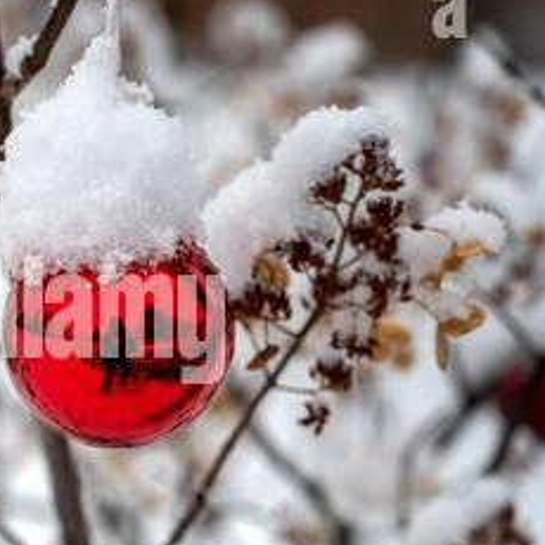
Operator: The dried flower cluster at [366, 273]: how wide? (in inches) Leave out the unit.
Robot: 3
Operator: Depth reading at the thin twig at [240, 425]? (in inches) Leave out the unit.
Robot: 19
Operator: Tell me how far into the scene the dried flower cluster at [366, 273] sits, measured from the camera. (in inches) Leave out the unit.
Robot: 19
